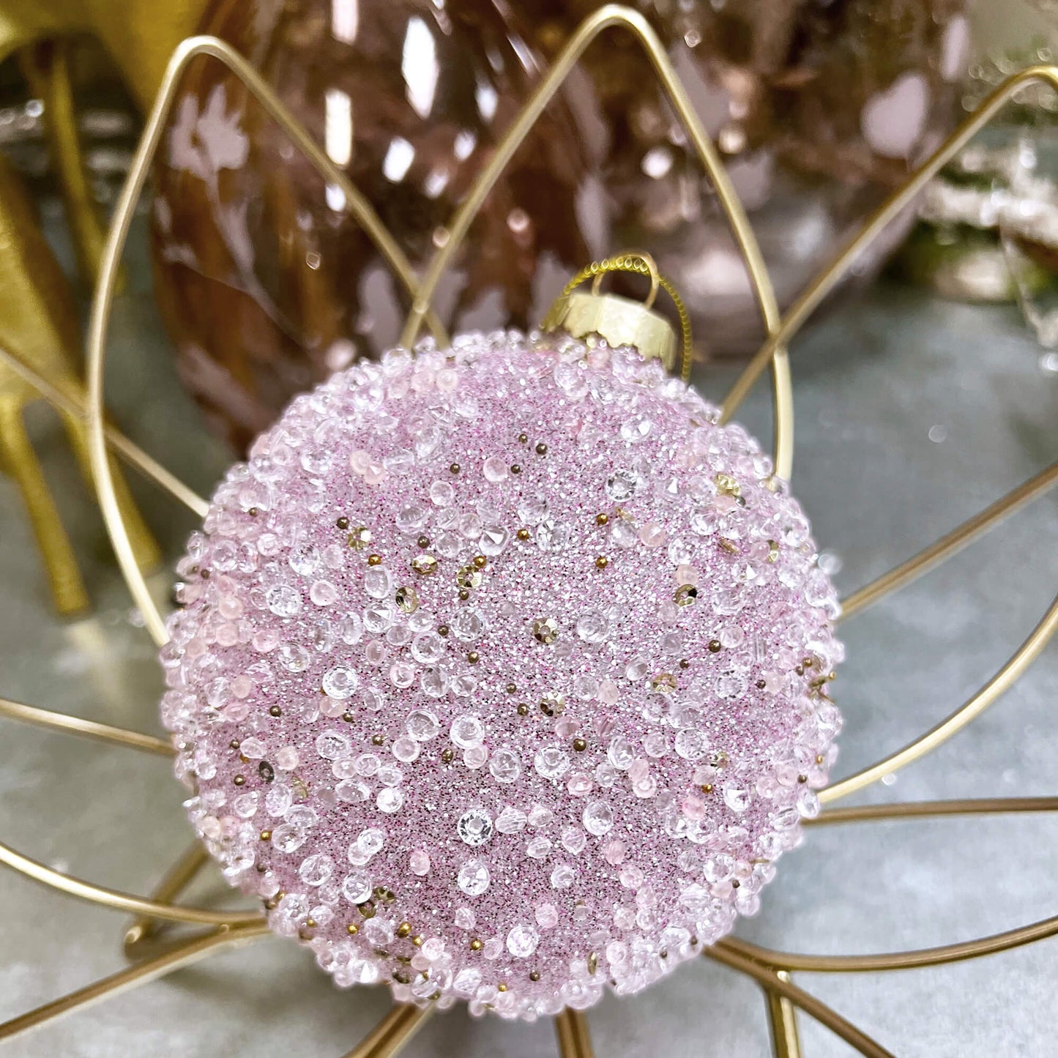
Question: From this photo, how wide is the pink beaded ball ornament (cm)? Number only.
Answer: 8.4

Question: In the real world, how wide is the gold ornament cap (cm)? Number only.
Answer: 1.8

Question: Edge to edge, how wide is the gold hanging loop (cm)? Number only.
Answer: 1.8

Question: For a two-finger grasp, how wide is the curved gold wire petal near column 120, row 240 (cm)? Number only.
Answer: 5.0

Question: Okay, the curved gold wire petal near column 120, row 240 versus the pink beaded ball ornament: which one's closer to the camera?
Answer: pink beaded ball ornament

Question: Find the depth of the gold metal leg near column 66, row 147. Measure in cm. Number only.
Answer: 26.1

